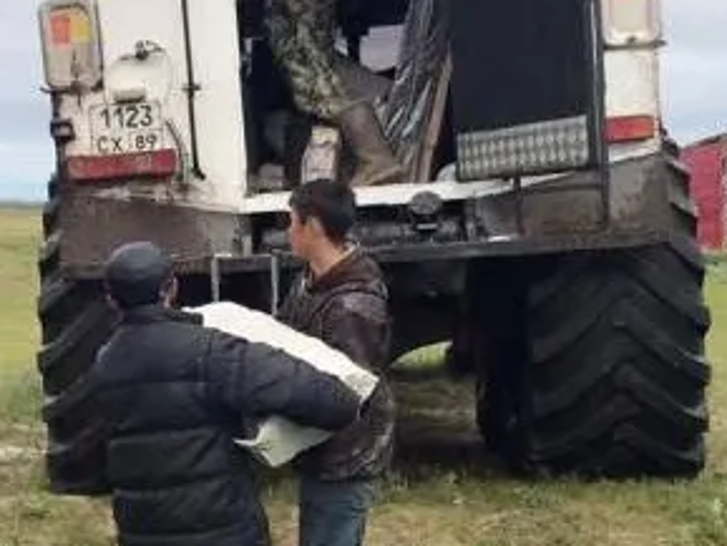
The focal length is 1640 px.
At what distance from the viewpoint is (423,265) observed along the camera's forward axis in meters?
6.76

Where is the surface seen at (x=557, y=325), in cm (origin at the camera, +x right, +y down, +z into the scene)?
(79, 22, 679)

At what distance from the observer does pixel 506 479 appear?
7241mm

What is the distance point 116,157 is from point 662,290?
229cm

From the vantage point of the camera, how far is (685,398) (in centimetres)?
684

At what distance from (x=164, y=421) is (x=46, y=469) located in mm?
3253

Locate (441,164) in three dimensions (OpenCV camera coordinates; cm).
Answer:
(35, -49, 745)

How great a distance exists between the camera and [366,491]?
4.64 metres

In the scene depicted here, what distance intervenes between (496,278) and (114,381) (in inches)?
134

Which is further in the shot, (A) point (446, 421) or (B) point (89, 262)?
(A) point (446, 421)

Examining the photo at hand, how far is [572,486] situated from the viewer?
6920 mm

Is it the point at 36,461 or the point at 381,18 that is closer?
the point at 36,461

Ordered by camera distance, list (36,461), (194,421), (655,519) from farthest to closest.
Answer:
1. (36,461)
2. (655,519)
3. (194,421)

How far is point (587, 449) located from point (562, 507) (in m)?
0.42

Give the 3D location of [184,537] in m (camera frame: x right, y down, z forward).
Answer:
(-0.45, 0.66, 4.09)

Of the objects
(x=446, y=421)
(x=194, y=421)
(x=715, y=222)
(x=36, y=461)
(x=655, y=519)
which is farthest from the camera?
(x=715, y=222)

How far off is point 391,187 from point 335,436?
256 cm

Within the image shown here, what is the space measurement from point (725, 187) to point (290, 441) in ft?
80.0

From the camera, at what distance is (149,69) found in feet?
22.0

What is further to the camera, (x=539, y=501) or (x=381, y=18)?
(x=381, y=18)

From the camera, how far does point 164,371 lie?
409cm

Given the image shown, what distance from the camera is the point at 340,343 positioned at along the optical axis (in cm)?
464

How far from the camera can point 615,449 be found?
692 cm
